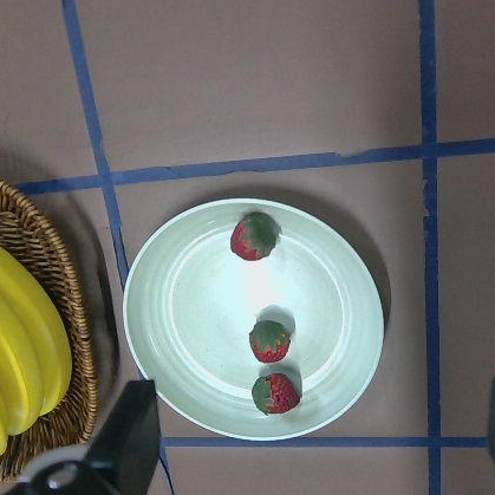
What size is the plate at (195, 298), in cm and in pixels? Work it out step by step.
Real span ~ 19.7 cm
Edge pixels: (124, 319), (382, 319)
Span in the image = 382 - 124 = 258 px
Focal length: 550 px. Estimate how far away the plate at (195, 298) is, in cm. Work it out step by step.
Distance = focal length * real span / span in the image = 550 * 19.7 / 258 = 42.0 cm
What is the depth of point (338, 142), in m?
0.39
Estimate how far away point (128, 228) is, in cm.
43.0
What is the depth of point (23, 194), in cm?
39.9
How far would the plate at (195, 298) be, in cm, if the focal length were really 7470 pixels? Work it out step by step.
Distance = focal length * real span / span in the image = 7470 * 19.7 / 258 = 570.4 cm
